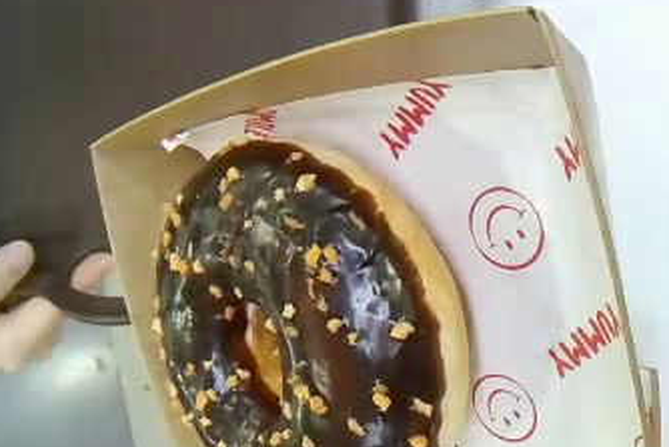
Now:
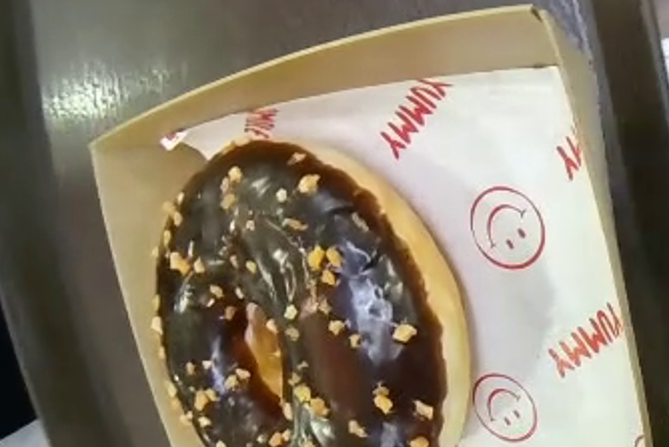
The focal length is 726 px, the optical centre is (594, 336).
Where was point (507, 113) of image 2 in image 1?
moved
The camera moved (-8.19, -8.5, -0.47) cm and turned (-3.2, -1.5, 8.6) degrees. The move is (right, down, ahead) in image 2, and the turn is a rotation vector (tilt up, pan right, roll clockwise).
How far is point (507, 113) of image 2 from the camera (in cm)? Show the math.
Match in image 1: it moved, so can't triangulate
Estimated depth: about 16.1 cm
